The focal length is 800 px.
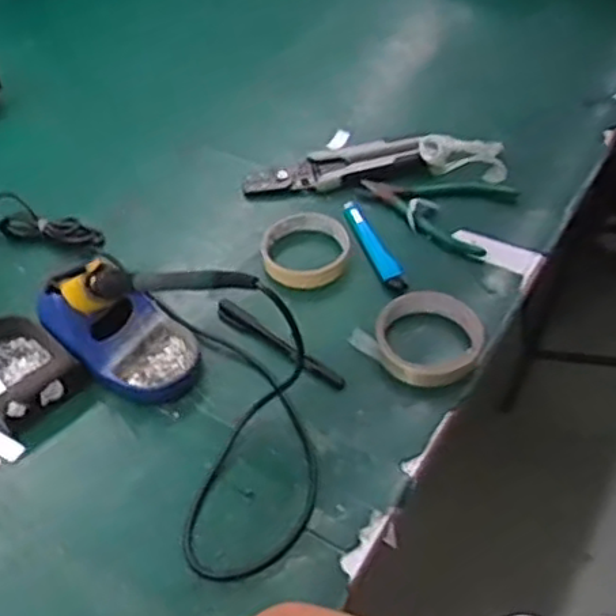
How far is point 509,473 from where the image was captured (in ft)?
5.312

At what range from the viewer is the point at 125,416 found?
63.7cm

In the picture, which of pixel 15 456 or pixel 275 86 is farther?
pixel 275 86

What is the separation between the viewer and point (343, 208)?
0.778 m

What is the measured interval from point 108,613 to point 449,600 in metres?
1.468

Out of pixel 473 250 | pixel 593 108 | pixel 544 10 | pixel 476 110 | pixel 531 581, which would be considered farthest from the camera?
pixel 531 581

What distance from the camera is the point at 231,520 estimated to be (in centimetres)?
57.5

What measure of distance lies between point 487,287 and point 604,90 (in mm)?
313

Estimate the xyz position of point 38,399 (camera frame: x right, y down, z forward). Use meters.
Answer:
(-0.214, 0.072, 0.630)

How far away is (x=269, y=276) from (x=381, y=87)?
64.6cm

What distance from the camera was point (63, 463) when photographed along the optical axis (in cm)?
61.1

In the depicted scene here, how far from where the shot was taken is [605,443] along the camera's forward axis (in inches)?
59.26

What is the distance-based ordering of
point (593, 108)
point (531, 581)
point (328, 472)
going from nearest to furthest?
point (328, 472), point (593, 108), point (531, 581)

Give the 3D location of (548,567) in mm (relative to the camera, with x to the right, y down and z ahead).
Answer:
(515, 556, 1737)

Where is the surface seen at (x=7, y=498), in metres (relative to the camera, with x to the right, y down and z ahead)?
(-0.224, 0.142, 0.591)

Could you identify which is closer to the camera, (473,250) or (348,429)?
(348,429)

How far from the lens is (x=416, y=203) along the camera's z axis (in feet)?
2.492

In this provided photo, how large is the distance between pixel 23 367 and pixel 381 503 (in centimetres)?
31.4

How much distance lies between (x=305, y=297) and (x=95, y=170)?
268mm

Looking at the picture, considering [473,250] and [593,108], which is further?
[593,108]

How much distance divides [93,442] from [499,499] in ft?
4.022

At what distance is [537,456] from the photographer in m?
1.563

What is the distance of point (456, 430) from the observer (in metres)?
1.597
